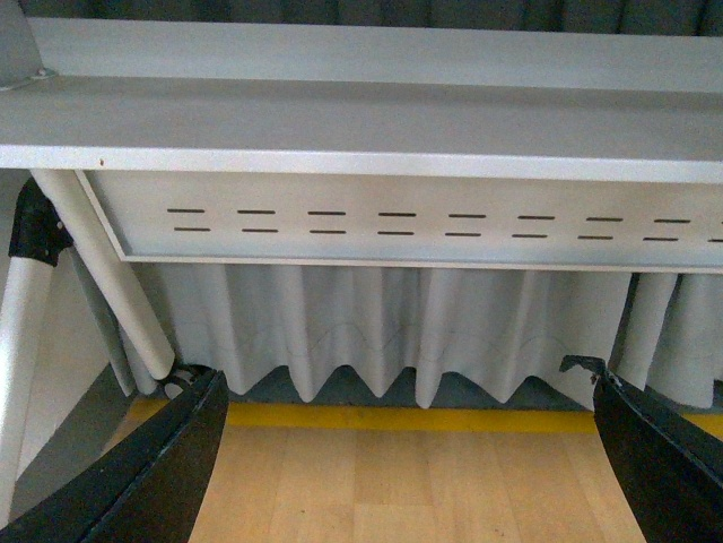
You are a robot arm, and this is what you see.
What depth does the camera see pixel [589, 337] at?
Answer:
0.721 m
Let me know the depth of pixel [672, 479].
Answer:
0.075 m
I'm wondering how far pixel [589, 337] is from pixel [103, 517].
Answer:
0.775 m
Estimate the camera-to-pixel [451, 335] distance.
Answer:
0.783 m
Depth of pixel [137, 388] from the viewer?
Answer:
0.847 m
